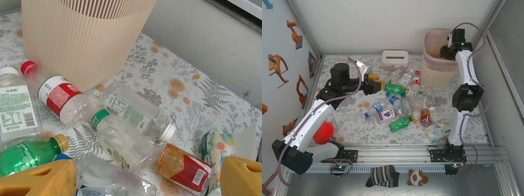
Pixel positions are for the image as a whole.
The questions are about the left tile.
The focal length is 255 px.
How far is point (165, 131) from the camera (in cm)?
48.9
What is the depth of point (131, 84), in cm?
62.1
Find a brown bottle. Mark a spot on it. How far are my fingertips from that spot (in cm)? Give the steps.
Where the fingertips would meet: pixel (148, 170), depth ≈ 9.3 cm
Brown bottle: pixel (185, 167), depth ≈ 43.2 cm
Ahead = object depth − fingertip depth = 43.2 − 9.3 = 33.9 cm
Right of the fingertips ≈ 7.1 cm
Down from the fingertips ≈ 12.2 cm
Straight-line distance = √(ahead² + right² + down²) = √(33.9² + 7.1² + 12.2²) = 36.7 cm
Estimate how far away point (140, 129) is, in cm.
49.7
